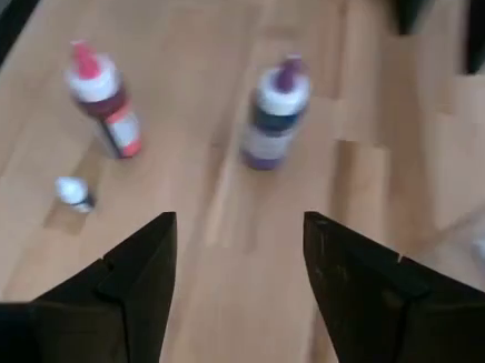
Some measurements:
Which of these is nearer to the robot's fingertips: the purple bottle at x=284, y=87 or the red-labelled bottle at x=93, y=76?
Answer:
The purple bottle.
